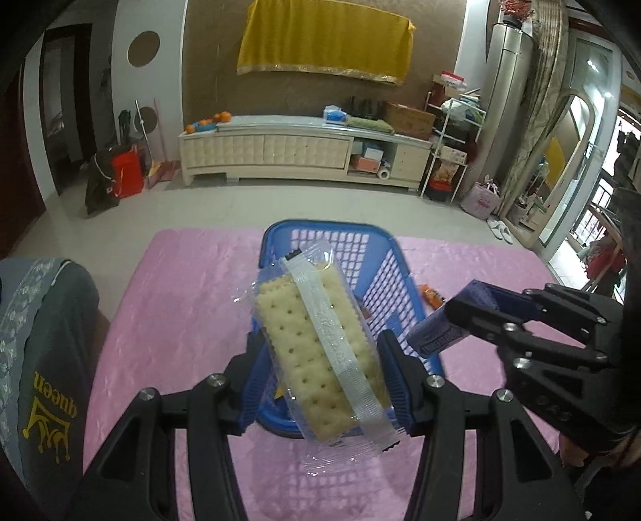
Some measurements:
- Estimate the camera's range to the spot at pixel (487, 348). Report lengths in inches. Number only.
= 14.3
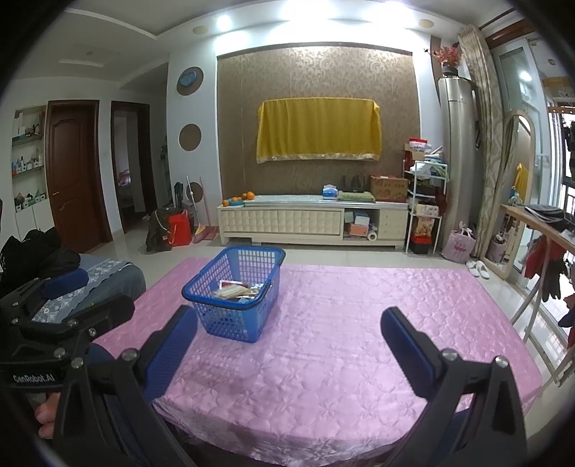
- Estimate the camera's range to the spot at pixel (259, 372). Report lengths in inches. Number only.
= 14.5
